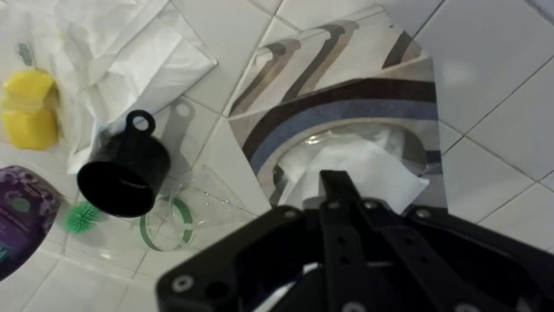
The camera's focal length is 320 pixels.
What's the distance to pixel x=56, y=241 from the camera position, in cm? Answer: 48.0 cm
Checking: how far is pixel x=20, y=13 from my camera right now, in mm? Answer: 285 mm
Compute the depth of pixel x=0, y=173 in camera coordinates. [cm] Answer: 37.3 cm
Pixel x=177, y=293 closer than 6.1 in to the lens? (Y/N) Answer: Y
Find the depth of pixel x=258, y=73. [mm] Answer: 218 mm
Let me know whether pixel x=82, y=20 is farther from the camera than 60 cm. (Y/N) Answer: N
